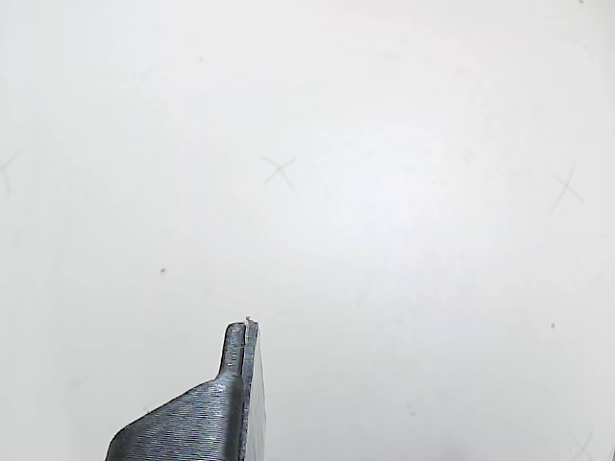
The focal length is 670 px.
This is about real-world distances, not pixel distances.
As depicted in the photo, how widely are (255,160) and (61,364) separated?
0.317 feet

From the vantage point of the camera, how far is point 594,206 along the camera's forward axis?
22.9 cm

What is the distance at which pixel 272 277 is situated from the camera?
0.21 m

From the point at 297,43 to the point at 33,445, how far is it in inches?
6.95

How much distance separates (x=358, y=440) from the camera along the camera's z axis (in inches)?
7.67

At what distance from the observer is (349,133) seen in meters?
0.23

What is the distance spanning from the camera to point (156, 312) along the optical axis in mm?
205

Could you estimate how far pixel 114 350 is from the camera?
200mm

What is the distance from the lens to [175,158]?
22.5cm

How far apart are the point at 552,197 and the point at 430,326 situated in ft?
0.22

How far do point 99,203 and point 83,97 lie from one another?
0.05m

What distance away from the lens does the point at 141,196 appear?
219 millimetres

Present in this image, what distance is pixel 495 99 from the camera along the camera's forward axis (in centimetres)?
24.3

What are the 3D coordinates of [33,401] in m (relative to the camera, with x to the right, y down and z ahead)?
(-0.096, 0.056, 0.190)

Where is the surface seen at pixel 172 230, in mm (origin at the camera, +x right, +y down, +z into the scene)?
(-51, -1, 216)

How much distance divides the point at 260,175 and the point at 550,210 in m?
0.10

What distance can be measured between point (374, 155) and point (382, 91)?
0.03 metres

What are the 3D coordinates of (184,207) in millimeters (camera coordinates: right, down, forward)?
(-47, -8, 219)
